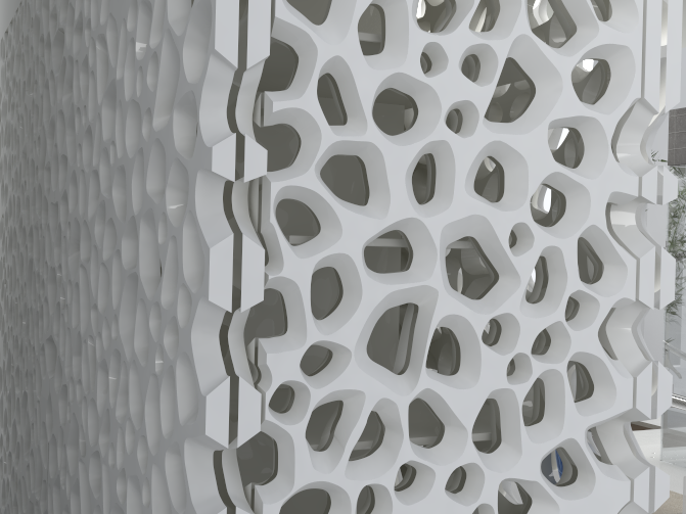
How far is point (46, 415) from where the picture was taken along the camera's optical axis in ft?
12.2

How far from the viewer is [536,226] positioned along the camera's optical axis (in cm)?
219

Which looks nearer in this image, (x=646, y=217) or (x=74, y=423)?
(x=74, y=423)

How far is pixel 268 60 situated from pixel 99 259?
88 cm

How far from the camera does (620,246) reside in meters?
2.30

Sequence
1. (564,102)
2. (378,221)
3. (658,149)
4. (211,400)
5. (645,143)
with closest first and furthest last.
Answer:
(211,400) → (378,221) → (564,102) → (645,143) → (658,149)

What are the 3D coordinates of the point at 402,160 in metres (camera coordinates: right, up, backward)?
(0.13, 0.21, -2.02)

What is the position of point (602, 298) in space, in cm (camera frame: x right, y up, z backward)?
(64, -10, -228)

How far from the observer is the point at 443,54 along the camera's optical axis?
2071 mm

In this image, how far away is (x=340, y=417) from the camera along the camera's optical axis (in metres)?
2.02

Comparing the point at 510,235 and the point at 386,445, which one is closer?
the point at 386,445

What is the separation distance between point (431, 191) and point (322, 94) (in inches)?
32.9

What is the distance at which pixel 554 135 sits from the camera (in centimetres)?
277

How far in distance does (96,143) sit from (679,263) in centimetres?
568

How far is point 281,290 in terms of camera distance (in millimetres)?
1942

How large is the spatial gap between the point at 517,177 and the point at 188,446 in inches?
38.9

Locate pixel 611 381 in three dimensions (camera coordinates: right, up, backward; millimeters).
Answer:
(668, -311, -2307)

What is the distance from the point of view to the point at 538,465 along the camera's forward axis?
2.20 meters

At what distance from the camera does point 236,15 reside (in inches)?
72.4

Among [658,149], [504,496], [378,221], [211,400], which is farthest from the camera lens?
[658,149]

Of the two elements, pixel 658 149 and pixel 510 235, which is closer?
pixel 510 235

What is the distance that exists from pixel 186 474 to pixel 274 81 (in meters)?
1.24

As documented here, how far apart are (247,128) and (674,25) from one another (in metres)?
1.18
